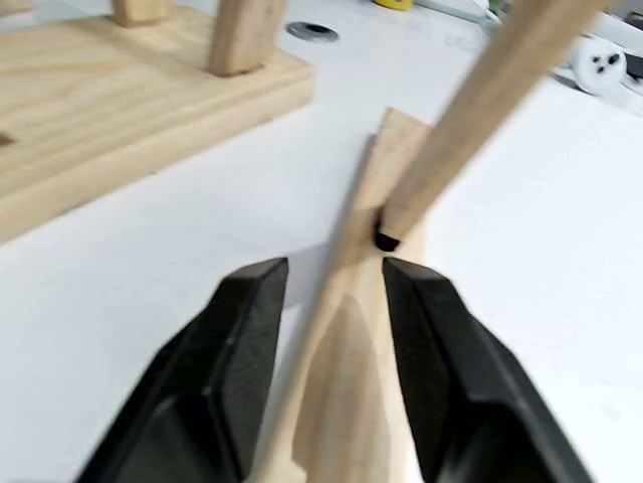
1. I'm checking: pixel (11, 297) further than 17 centimetres from the camera?
no
2. Please report the distance between the lens and pixel (77, 146). (Unit: cm)
12.5 centimetres
3. What depth does the camera see pixel (84, 65) at in cm?
16.2 centimetres
4. How much more distant than pixel (39, 400) is pixel (95, 287) in cm?
2.5 centimetres
5. Depth to pixel (106, 148), please. (Unit: cm)
12.9 centimetres
6. Is the gap between the camera and pixel (157, 305) smaller than 7 centimetres?
no
